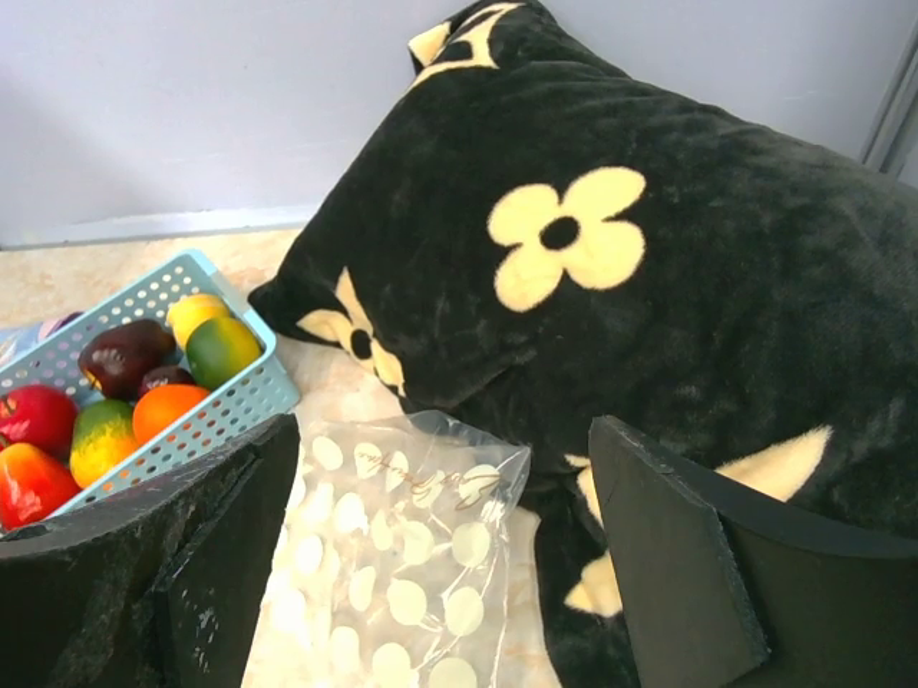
In photo terms, if a rope tied to the orange toy fruit at [164, 404] is pulled rightwards, does the orange toy fruit at [164, 404] move away from the centre or toward the centre? toward the centre
Splitting the photo into two halves along a vertical line through the gripper, is the green fruit at [221, 347] missing from the right or left part? right
